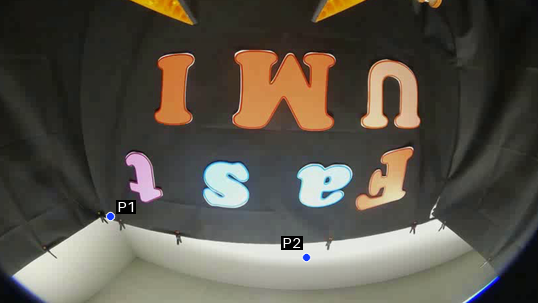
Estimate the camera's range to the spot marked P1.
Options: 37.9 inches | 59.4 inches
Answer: 37.9 inches
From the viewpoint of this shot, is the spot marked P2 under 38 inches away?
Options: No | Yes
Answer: No
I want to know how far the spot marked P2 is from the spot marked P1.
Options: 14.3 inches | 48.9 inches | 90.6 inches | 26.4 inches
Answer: 48.9 inches
